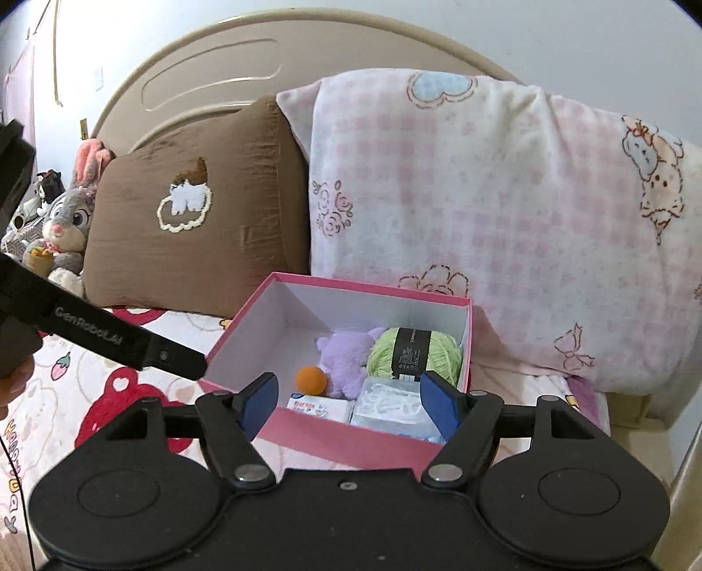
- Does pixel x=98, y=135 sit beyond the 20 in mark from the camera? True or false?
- True
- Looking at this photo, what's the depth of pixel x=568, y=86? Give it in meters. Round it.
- ~0.31 m
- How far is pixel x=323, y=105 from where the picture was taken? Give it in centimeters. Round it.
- ~36 cm
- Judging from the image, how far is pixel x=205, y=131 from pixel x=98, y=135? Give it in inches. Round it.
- ~22 in
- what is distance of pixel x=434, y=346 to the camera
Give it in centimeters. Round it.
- ~39 cm
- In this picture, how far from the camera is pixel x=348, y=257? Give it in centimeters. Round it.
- ~44 cm
